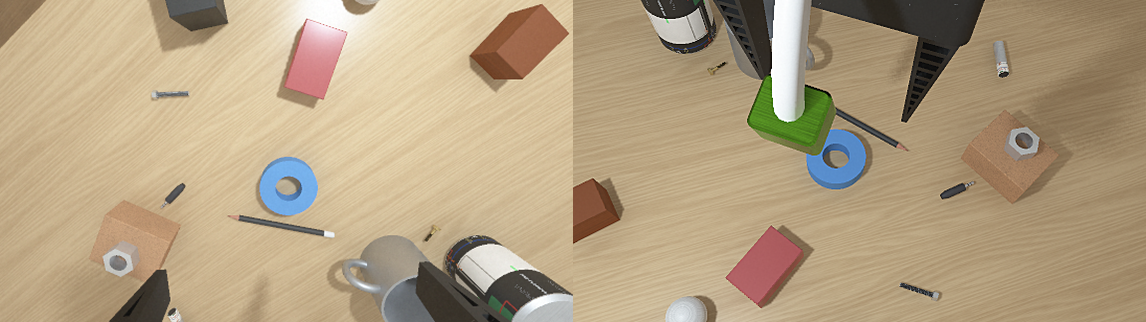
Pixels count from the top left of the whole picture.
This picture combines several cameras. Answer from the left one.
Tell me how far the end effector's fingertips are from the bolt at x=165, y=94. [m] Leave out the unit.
0.264
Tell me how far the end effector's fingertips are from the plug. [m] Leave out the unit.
0.258
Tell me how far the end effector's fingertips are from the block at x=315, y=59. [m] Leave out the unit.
0.227
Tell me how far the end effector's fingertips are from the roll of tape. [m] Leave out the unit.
0.216
